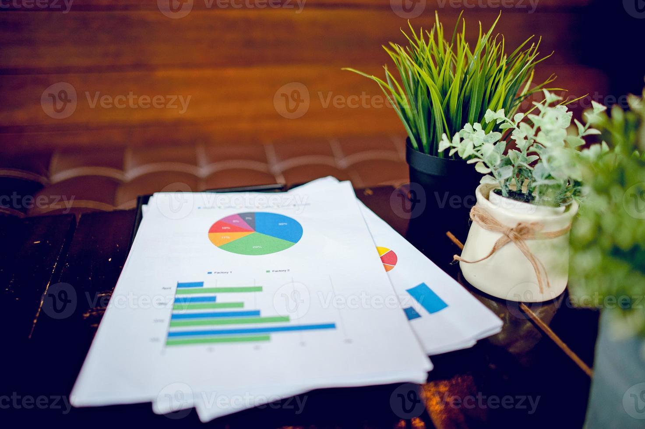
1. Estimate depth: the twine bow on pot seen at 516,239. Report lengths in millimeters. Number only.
412
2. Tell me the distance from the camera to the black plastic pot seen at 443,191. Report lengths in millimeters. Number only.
512
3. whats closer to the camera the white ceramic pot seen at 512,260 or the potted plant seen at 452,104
white ceramic pot
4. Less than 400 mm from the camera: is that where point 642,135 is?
yes
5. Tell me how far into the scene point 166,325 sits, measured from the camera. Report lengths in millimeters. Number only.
394
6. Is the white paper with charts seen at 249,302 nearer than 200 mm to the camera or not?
no
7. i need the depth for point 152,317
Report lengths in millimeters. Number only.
401
